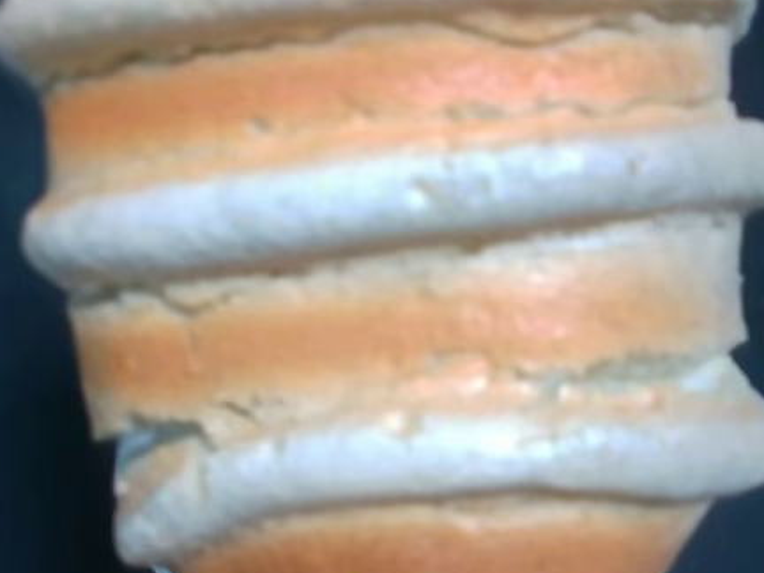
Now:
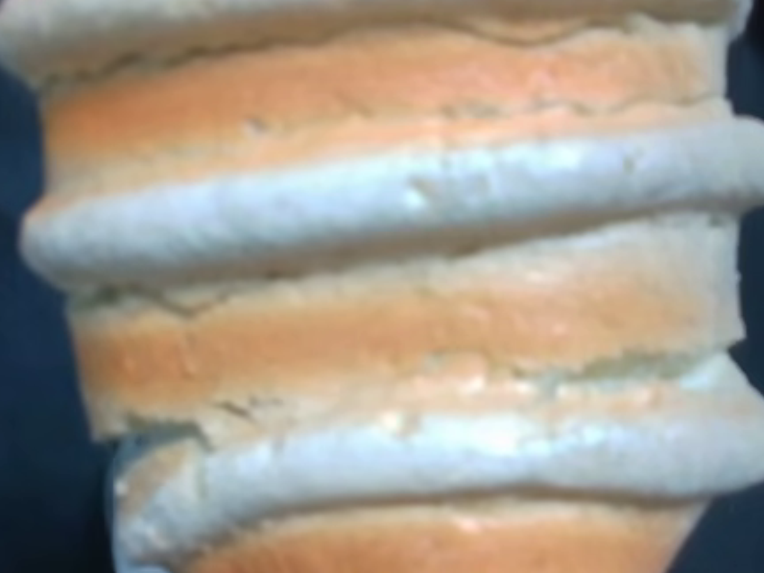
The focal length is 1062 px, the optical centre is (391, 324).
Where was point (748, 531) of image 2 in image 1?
out of view
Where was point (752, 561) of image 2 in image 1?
out of view
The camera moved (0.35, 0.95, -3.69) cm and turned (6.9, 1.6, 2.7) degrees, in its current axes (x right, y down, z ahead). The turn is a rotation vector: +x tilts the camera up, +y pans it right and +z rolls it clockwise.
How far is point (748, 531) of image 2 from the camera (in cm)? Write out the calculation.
Same point in image 1: out of view, so can't triangulate
Depth by eye: about 41.3 cm
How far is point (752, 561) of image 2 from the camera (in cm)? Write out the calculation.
Same point in image 1: out of view, so can't triangulate
Depth by eye: about 41.5 cm
